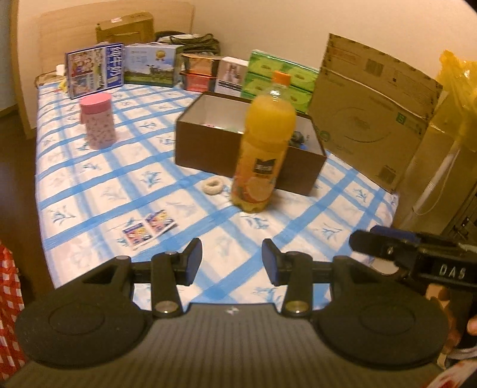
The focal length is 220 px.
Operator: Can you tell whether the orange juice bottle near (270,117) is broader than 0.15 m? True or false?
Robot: false
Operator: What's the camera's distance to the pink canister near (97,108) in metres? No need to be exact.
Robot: 0.46 m
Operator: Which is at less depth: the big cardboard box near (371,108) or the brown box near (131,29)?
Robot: the big cardboard box
